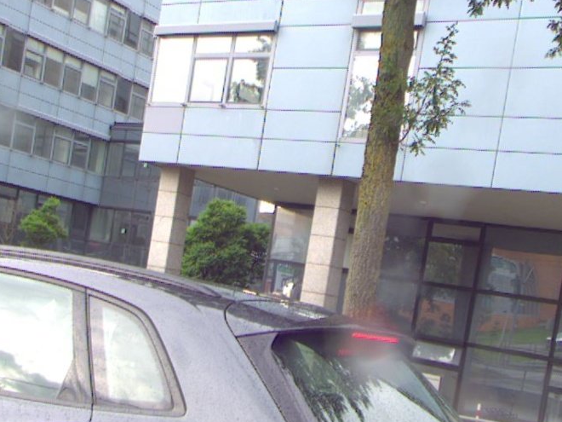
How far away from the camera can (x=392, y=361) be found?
2.87m

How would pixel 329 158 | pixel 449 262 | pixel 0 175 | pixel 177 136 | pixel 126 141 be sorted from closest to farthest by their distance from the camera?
pixel 329 158 < pixel 177 136 < pixel 449 262 < pixel 0 175 < pixel 126 141

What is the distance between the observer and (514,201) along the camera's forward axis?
759 inches

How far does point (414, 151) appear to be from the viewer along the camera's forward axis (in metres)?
6.36

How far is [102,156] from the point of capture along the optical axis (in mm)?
44852

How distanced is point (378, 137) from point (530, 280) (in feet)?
60.3

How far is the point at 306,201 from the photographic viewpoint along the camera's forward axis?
26.3 meters

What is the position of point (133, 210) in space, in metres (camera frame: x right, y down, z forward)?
(-7.65, -0.03, 43.27)

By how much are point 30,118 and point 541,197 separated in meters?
29.2

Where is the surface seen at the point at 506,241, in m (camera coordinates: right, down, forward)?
(6.34, 0.87, 24.13)

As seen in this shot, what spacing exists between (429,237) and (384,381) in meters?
22.4

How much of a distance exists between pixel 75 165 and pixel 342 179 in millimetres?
32891

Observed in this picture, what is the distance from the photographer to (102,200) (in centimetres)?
4444

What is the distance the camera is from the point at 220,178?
24033 millimetres

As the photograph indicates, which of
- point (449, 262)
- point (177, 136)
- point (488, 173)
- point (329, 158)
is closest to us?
point (488, 173)

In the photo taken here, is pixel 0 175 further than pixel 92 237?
No

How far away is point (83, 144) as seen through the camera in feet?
142

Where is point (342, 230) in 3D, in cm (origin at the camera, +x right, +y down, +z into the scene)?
(148, 48, 2062)

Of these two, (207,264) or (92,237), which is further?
(92,237)

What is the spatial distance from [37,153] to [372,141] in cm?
3985

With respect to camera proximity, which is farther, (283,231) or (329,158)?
(283,231)

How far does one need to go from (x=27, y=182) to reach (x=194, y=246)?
558 inches

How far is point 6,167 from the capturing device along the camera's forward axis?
39208mm
